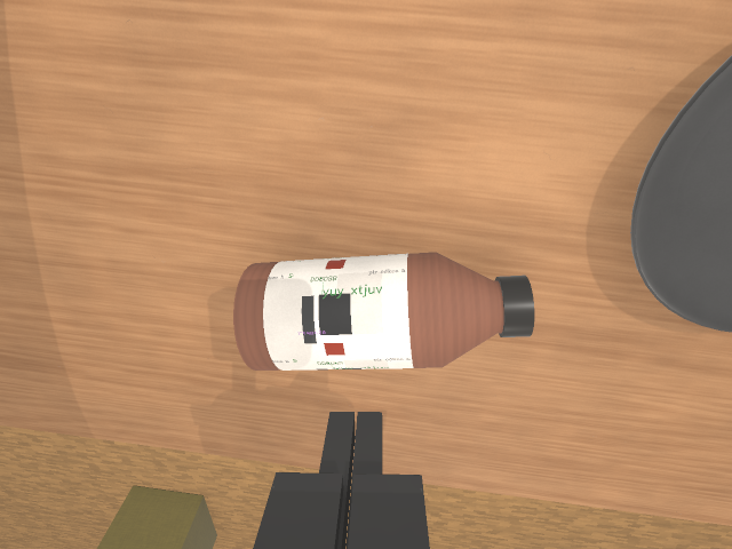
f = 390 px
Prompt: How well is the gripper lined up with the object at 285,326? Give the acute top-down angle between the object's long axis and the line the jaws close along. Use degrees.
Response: Around 6°

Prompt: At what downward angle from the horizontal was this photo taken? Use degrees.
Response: Around 54°

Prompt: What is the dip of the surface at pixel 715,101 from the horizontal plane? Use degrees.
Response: Around 23°

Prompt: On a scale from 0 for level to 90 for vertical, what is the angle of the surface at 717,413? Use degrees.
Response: Around 0°

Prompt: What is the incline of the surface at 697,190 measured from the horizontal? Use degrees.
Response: Around 0°

